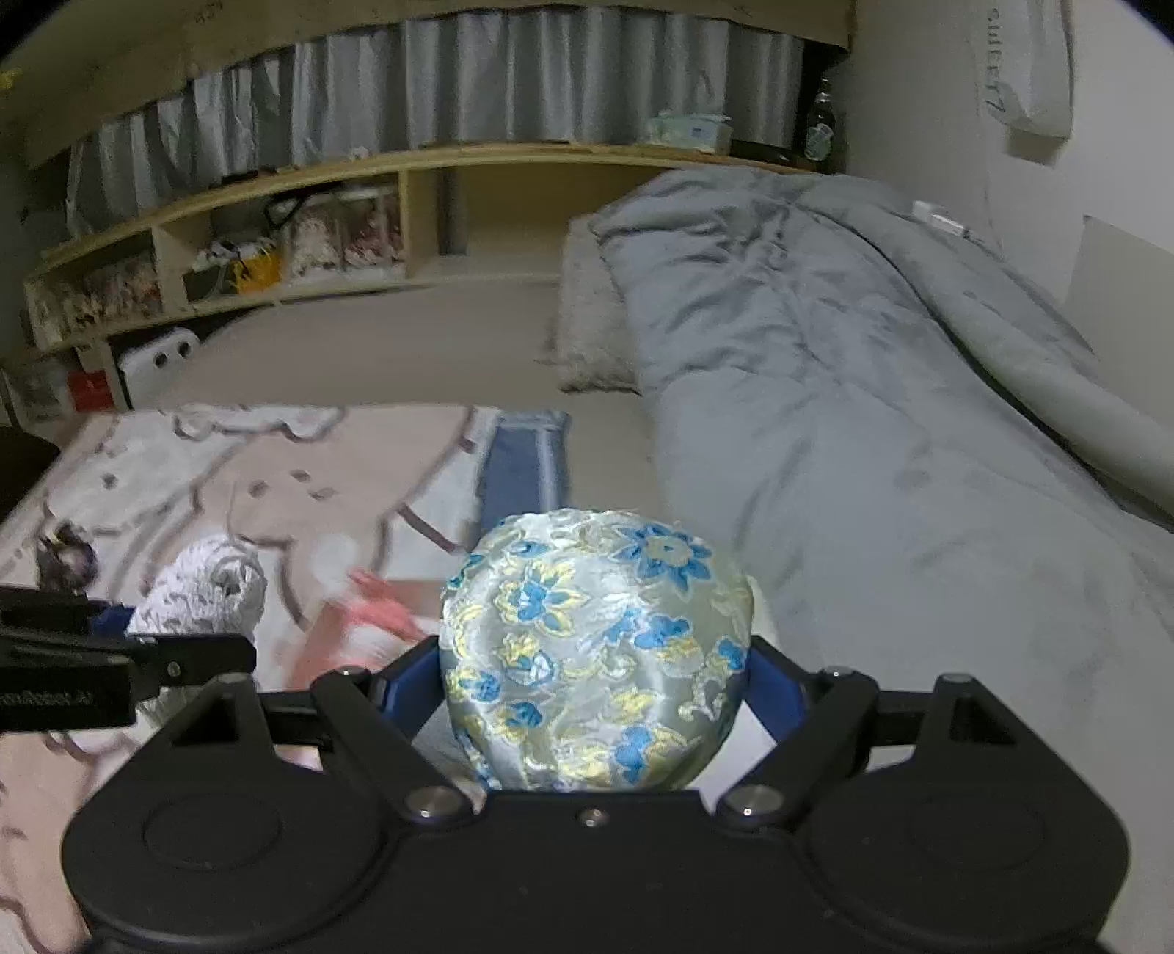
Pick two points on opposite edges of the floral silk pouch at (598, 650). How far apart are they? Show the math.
Actual span ≈ 7.3 cm
Endpoints: (440, 650), (748, 650)
Apparent span = 748 − 440 = 308 px
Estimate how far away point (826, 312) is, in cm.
54.2
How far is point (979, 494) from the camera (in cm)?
31.3
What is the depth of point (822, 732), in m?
0.07
